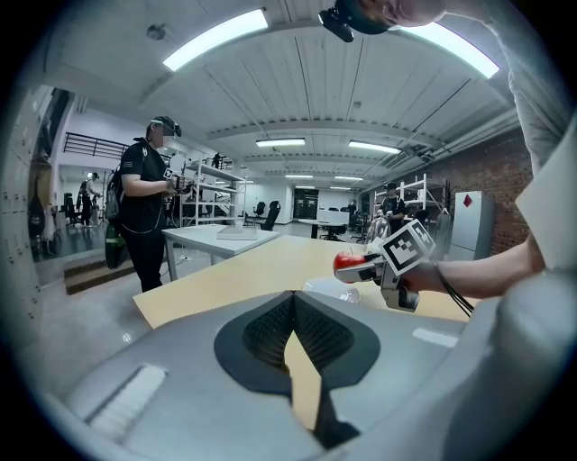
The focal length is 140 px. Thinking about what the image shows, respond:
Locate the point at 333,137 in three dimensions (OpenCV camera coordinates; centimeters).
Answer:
(106.6, -227.9, 301.0)

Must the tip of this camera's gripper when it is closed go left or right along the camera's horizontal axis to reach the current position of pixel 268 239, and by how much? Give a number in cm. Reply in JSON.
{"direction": "left", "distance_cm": 16.7}

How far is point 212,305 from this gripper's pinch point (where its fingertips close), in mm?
258

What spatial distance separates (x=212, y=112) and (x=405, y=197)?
5373 mm

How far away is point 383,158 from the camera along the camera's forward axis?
11.255 ft

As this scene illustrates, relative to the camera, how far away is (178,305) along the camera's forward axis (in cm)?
22.0

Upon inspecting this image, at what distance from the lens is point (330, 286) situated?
35.2 centimetres

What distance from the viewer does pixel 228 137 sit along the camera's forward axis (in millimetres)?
2866

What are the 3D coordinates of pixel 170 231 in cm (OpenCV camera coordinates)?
(-90.6, 3.6, 83.6)

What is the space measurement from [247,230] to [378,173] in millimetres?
5328

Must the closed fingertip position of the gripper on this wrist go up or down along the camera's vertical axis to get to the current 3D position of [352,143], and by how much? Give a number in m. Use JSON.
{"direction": "up", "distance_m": 1.862}

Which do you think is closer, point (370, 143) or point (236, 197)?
point (370, 143)

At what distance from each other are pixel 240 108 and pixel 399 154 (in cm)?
395.0

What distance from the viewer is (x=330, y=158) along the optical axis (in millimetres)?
4197

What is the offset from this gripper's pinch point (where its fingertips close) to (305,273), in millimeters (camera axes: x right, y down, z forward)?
(42, 109, 353)

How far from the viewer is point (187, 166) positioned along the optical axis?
2.563 meters

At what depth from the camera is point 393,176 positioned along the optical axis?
4.113 meters

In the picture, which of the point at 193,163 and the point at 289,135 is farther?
the point at 289,135

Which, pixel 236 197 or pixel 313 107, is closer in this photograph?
pixel 313 107

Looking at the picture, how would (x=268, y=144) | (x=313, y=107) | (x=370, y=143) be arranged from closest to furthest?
(x=313, y=107) → (x=370, y=143) → (x=268, y=144)

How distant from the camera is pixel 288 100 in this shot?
6.108 ft

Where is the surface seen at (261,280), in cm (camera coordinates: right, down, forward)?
(-9.0, 16.1, 38.9)

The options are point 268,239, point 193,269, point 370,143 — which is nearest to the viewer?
point 268,239

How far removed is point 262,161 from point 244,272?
16.531 feet

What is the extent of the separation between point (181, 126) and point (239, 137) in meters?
1.513

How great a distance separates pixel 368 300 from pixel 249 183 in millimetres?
5853

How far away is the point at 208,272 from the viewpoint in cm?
38.7
